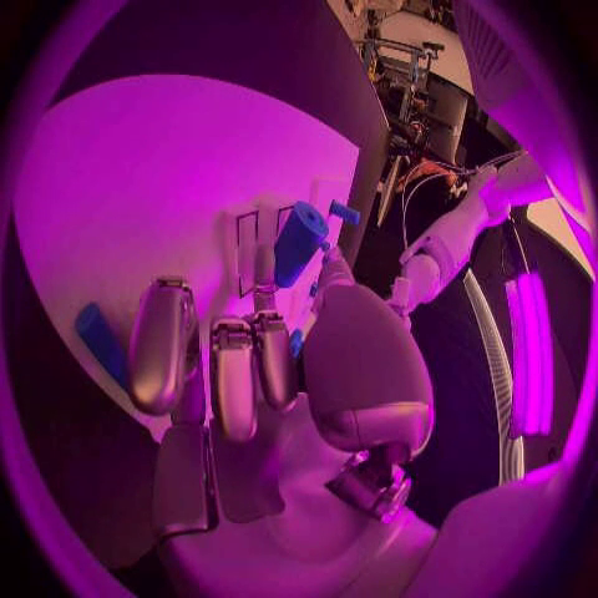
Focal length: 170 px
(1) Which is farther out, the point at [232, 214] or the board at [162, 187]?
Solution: the point at [232, 214]
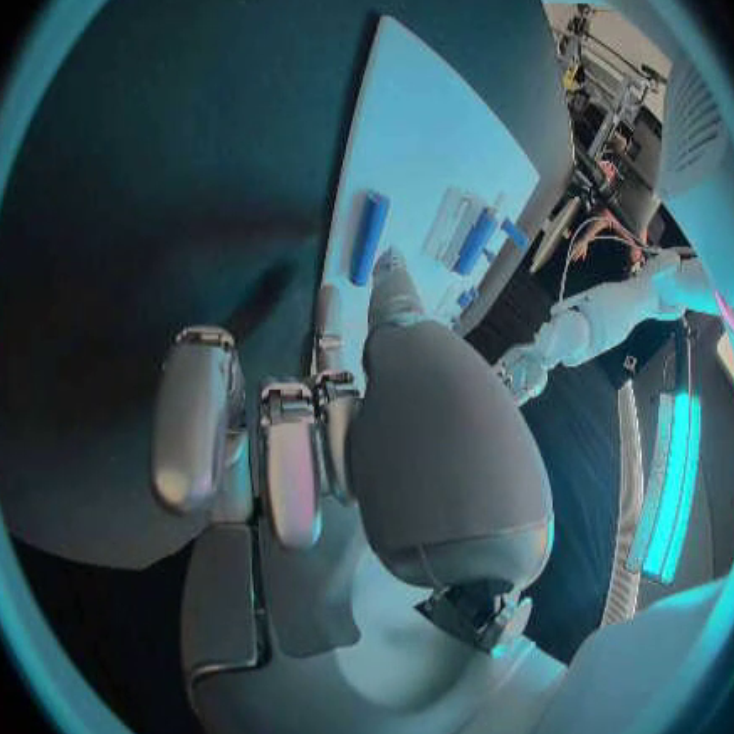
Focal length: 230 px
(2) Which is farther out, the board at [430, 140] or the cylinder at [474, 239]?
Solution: the cylinder
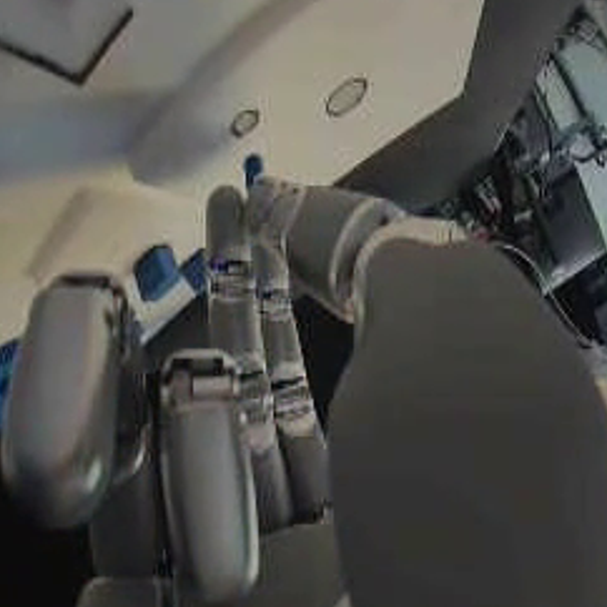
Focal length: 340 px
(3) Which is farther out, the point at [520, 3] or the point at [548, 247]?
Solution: the point at [548, 247]
